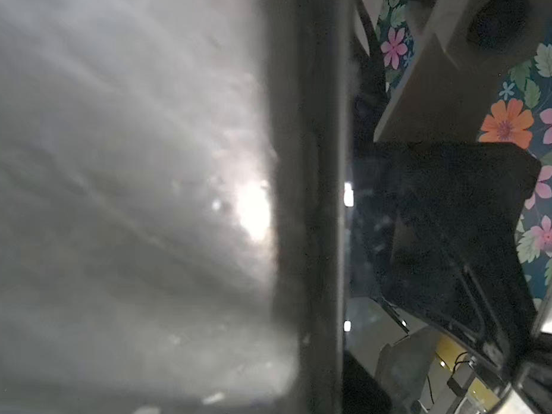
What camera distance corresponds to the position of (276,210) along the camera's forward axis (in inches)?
2.45

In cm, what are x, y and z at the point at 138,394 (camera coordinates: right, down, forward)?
(-2.0, 2.8, 6.7)

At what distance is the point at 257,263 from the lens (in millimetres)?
65

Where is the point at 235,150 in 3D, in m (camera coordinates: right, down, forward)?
(-0.005, -0.007, 0.056)

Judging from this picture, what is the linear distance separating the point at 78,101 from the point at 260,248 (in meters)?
0.03

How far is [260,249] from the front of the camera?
0.06m

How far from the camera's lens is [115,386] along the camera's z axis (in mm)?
65

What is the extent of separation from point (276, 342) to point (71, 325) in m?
0.03

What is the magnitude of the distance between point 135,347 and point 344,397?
0.04m

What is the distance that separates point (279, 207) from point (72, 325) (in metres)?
0.03

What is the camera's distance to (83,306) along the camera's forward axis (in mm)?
57

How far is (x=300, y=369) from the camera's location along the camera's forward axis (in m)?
0.08

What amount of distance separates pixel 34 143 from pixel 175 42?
0.057 feet

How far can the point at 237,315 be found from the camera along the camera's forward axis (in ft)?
0.22

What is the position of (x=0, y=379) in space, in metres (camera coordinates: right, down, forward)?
(-0.033, 0.020, 0.057)

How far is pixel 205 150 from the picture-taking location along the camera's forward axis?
0.05 meters

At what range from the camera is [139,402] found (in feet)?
0.22
